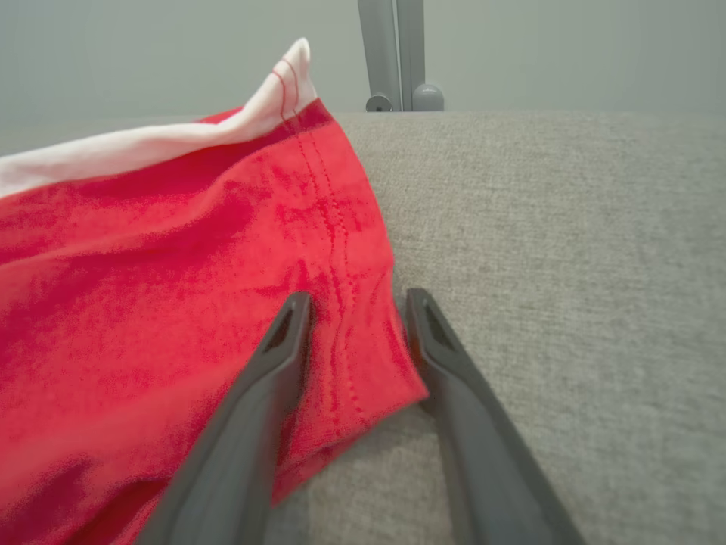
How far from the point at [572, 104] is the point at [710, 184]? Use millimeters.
Roughly 375 millimeters.
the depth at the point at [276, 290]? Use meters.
Roughly 0.112 meters.
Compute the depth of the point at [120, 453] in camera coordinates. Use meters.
Roughly 0.082 meters.
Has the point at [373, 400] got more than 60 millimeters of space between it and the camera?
Yep.
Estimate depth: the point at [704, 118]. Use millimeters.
Roughly 160 millimeters.
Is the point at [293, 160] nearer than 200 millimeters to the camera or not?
Yep.
